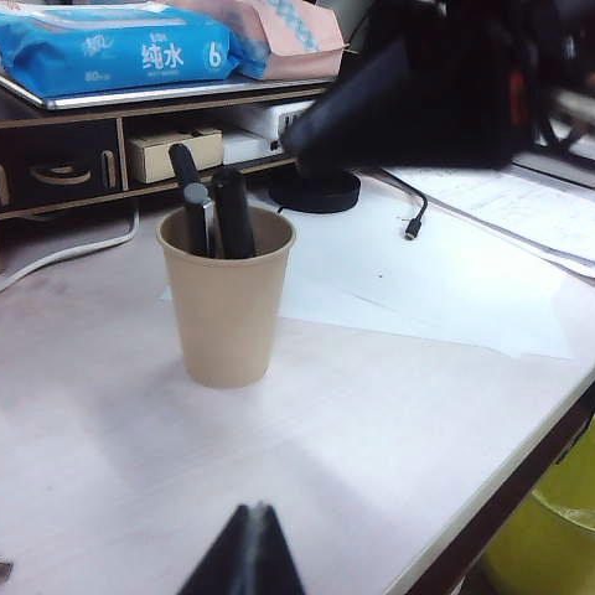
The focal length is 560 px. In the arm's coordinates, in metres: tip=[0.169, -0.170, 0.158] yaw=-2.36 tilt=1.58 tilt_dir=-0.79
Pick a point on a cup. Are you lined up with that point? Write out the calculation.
Cup: at (226, 300)
Spot straight below the gripper: below the picture
Offset right in the picture ≈ -0.033 m
Offset up in the picture ≈ 0.193 m
Picture right, in the arm's axes = (cos(yaw), sin(yaw)) = (cos(-2.36), sin(-2.36)) = (-0.710, -0.704)
Picture up, in the arm's axes = (-sin(yaw), cos(yaw)) = (0.704, -0.710)
Move = offset right × picture right + offset up × picture up = -0.033 × (-0.710, -0.704) + 0.193 × (0.704, -0.710) = (0.159, -0.114) m
New position = tip + move = (0.169, -0.170) + (0.159, -0.114) = (0.328, -0.284) m
Distance to move = √(0.159² + (-0.114)²) = 0.196 m
Lined up (within 0.02 m)? 0.196 ≥ 0.02, so no
